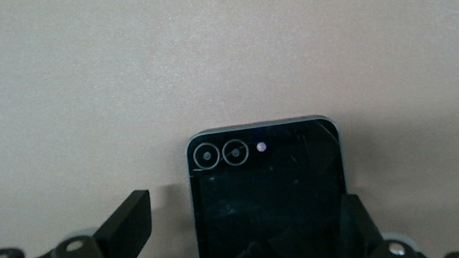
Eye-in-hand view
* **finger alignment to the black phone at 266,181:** Right: 0.9 cm and up: 1.4 cm.
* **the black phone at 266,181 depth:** 15.5 cm.
